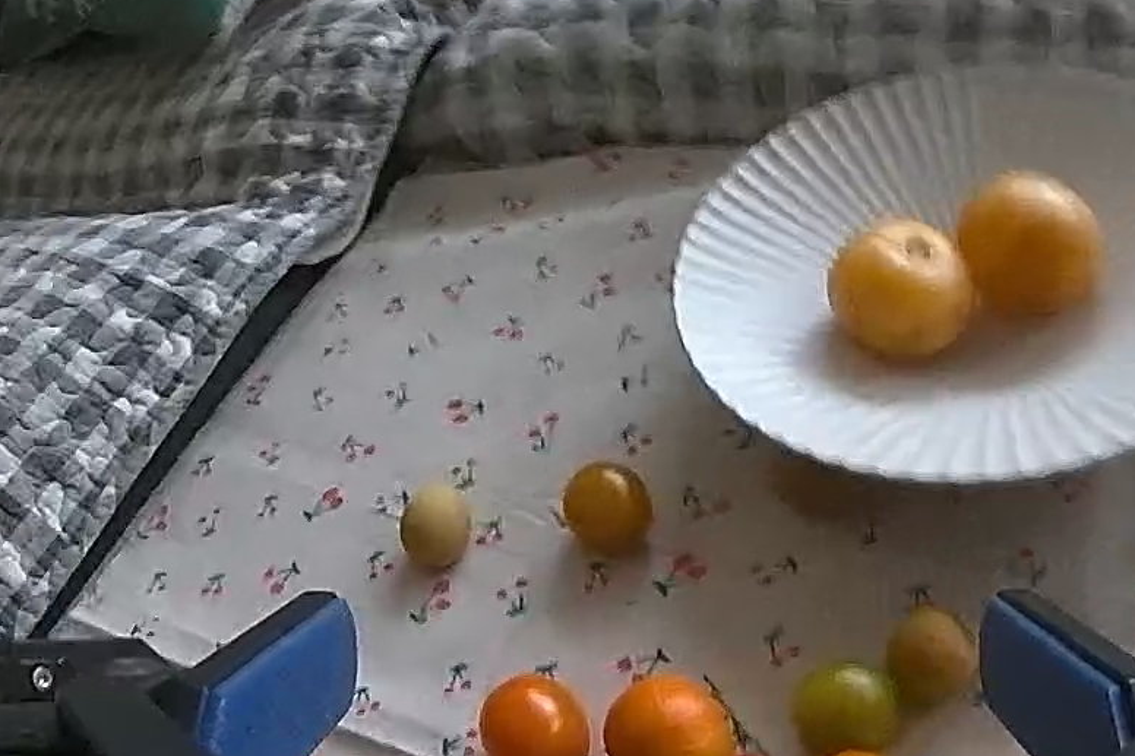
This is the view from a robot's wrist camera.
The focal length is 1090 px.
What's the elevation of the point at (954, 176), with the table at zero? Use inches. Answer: 0.8 inches
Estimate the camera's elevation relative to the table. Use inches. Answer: 11.0 inches
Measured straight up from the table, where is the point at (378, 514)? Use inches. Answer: 0.0 inches
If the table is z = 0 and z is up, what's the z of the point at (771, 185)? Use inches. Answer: 1.4 inches
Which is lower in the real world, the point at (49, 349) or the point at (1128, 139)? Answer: the point at (1128, 139)
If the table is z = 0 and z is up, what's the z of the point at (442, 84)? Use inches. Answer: 1.6 inches
